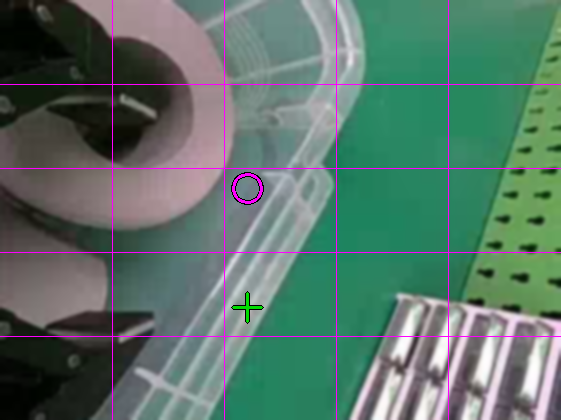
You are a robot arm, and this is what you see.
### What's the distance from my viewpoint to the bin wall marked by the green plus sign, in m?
Close to 0.174 m.

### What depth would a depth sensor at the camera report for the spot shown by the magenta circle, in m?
It's about 0.199 m away.

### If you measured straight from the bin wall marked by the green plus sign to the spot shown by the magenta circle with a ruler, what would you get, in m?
0.056 m or so.

